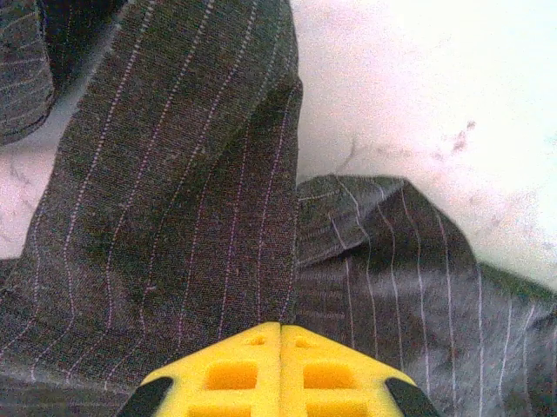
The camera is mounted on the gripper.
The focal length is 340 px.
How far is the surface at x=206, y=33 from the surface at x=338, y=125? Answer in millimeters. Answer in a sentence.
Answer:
The actual distance between the surface at x=206, y=33 and the surface at x=338, y=125 is close to 86 mm.
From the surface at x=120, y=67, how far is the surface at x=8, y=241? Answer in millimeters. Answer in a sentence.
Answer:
A string stretched from the surface at x=120, y=67 to the surface at x=8, y=241 would measure 171 mm.
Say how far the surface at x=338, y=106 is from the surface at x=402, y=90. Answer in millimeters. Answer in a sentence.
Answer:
From the surface at x=338, y=106 to the surface at x=402, y=90 it is 30 mm.
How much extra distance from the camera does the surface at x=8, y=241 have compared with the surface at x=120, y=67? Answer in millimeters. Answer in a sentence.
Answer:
The depth gap between the surface at x=120, y=67 and the farther surface at x=8, y=241 is 109 mm.
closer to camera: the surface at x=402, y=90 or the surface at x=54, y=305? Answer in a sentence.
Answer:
Weighing the surface at x=402, y=90 against the surface at x=54, y=305 for camera distance, the nearer is the surface at x=54, y=305.
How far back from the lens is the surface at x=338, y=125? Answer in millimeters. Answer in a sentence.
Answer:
From where the picture was taken, the surface at x=338, y=125 is about 166 mm away.
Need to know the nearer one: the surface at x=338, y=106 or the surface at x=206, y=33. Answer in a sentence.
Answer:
Between the surface at x=338, y=106 and the surface at x=206, y=33, the one that comes first in depth is the surface at x=206, y=33.
